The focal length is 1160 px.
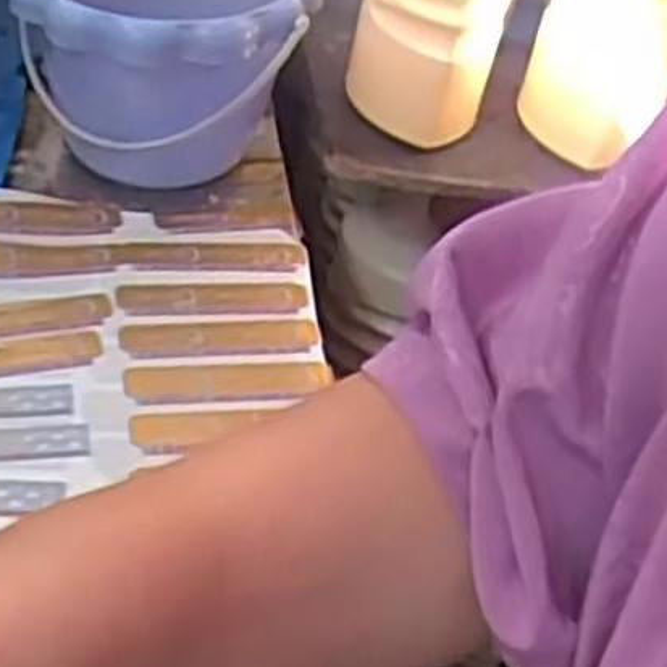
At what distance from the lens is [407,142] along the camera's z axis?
26.37 inches

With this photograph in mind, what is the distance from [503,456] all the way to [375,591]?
0.164 ft

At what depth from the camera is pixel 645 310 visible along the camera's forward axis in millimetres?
299

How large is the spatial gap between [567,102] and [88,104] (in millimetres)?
265

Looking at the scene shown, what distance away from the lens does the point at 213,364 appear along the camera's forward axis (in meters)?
0.543

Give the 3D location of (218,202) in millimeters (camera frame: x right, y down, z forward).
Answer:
(-64, -73, 640)

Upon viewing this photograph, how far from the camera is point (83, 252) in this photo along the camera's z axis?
23.37 inches

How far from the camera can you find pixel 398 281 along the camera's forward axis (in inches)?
30.12

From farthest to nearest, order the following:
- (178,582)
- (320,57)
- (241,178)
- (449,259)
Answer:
(320,57) > (241,178) > (449,259) > (178,582)

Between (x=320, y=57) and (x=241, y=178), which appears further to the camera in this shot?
(x=320, y=57)

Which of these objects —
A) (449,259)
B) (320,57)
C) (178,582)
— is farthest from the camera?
(320,57)

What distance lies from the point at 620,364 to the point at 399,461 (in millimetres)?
69

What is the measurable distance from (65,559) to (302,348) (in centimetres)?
31.2

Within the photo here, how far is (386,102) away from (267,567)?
407 mm

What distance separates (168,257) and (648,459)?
35.1 cm

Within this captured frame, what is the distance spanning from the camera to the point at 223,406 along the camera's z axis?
0.523 metres

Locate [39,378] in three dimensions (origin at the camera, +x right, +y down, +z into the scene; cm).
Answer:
(-13.3, 2.1, 51.7)

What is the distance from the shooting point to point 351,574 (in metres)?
0.317

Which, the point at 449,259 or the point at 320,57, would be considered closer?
the point at 449,259

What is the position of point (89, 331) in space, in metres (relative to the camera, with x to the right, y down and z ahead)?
(-0.116, -0.001, 0.548)

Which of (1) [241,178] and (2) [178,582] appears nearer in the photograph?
(2) [178,582]

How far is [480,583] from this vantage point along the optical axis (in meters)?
0.340

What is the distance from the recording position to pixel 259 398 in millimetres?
530
